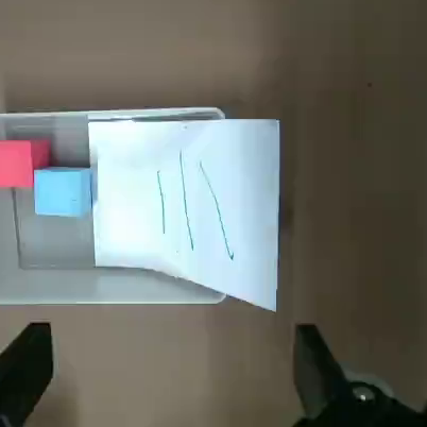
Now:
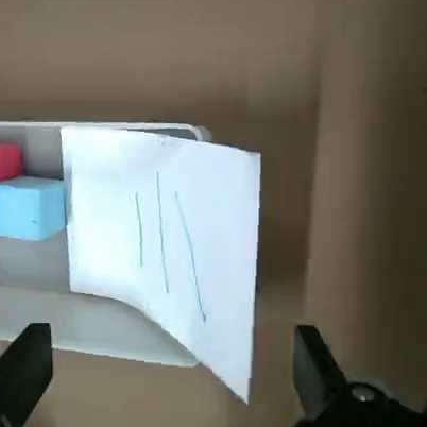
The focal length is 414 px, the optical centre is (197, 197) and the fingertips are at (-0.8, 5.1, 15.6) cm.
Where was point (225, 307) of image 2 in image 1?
[252, 245]
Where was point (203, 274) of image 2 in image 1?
[230, 222]
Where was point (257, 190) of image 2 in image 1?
[277, 153]
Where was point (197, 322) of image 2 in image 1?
[224, 262]
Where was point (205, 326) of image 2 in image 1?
[230, 263]
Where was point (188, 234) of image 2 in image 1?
[215, 196]
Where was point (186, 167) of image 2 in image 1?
[210, 143]
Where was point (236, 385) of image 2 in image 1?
[264, 304]
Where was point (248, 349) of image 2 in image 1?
[274, 277]
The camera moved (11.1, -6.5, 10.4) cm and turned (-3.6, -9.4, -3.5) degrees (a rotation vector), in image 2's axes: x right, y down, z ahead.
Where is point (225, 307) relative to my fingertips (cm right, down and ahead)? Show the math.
In image 1: (252, 245)
Lens distortion: small
With the camera's turn undone = (252, 245) rotated by (3.6, 9.4, 3.5) degrees = (320, 225)
Disparity in x = 320 - 225 = 95 px
Pixels from centre = 320 - 197 = 123 px
Depth = (focal length * move right - pixels from centre * move ahead) / disparity = (414 * 11.1 - 123 * 10.4) / 95 = (4595.4 - 1279.2) / 95 = 3316.2 / 95 = 34.9 cm
Right of the camera = (x - centre x) * depth / focal length = (225 - 197) * 34.9 / 414 = 2.4 cm
Down from the camera = (y - centre y) * depth / focal length = (307 - 197) * 34.9 / 414 = 9.3 cm
From the fingertips = (right, down, depth) - fingertips = (2.4, 9.3, 34.9) - (-0.8, 5.1, 15.6) = (3.2, 4.2, 19.3) cm
Between the fingers? no
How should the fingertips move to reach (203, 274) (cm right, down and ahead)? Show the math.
In image 1: (230, 222)
Lens distortion: small
With the camera's turn undone = (230, 222) rotated by (3.6, 9.4, 3.5) degrees = (299, 200)
Disparity in x = 299 - 203 = 96 px
Pixels from centre = 299 - 197 = 102 px
Depth = (focal length * move right - pixels from centre * move ahead) / disparity = (414 * 11.1 - 102 * 10.4) / 96 = (4595.4 - 1060.8) / 96 = 3534.6 / 96 = 36.8 cm
Right of the camera = (x - centre x) * depth / focal length = (203 - 197) * 36.8 / 414 = 0.5 cm
Down from the camera = (y - centre y) * depth / focal length = (274 - 197) * 36.8 / 414 = 6.8 cm
From the fingertips = (right, down, depth) - fingertips = (0.5, 6.8, 36.8) - (-0.8, 5.1, 15.6) = (1.3, 1.7, 21.2) cm
Between the fingers? no
